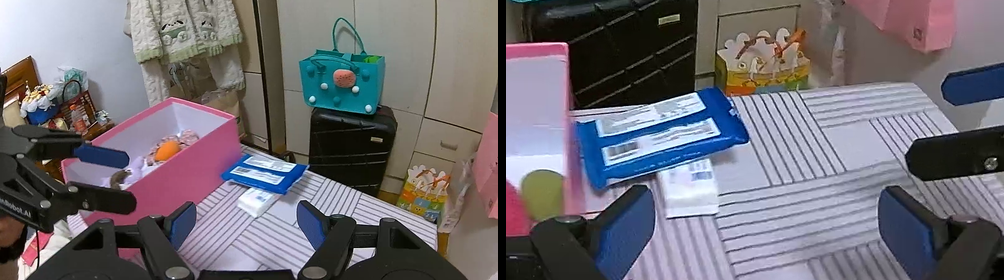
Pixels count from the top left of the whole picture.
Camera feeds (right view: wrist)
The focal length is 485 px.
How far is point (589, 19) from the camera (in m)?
0.850
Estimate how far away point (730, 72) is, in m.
1.260
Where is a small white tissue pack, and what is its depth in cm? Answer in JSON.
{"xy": [690, 190], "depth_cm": 34.0}
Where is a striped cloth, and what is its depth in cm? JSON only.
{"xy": [820, 173], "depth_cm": 39.8}
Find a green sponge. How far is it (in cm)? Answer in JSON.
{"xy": [542, 193], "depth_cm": 30.1}
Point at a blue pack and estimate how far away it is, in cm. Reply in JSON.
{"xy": [659, 138], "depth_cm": 35.4}
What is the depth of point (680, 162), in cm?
34.9
